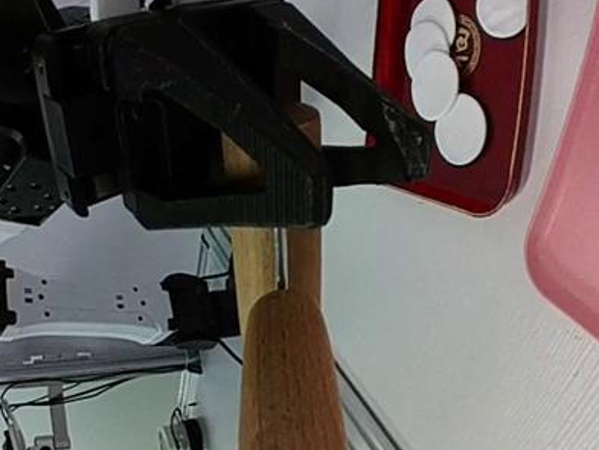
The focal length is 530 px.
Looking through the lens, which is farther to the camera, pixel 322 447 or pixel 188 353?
pixel 188 353

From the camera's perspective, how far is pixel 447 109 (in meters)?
0.395

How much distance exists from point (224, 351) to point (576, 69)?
2.174ft

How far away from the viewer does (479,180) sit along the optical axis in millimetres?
379

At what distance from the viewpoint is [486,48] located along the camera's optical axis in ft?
1.191

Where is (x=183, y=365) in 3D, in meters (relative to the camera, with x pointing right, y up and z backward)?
(-0.205, -0.253, -0.906)

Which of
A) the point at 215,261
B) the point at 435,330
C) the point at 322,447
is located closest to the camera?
the point at 322,447

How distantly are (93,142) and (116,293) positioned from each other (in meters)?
0.424

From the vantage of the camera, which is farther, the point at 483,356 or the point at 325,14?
the point at 325,14

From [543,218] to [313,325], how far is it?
26.4 cm

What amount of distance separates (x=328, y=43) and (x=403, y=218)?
32.0 cm

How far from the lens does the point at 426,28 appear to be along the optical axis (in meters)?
0.409

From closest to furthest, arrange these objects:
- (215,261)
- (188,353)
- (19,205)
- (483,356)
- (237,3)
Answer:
(237,3), (19,205), (483,356), (215,261), (188,353)

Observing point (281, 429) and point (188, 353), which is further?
point (188, 353)

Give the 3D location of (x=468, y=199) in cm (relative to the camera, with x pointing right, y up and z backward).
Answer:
(13.0, 2.0, -38.9)

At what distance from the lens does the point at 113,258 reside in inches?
30.23

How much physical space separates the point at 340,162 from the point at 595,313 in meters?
0.233

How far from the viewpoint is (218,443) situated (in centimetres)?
84.9

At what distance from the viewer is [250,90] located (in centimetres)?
12.9

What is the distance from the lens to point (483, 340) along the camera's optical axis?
15.05 inches

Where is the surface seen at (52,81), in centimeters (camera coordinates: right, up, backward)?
(-7.7, 4.5, -14.8)

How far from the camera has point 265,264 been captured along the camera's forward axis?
14.6 centimetres

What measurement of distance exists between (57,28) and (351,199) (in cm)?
37.2
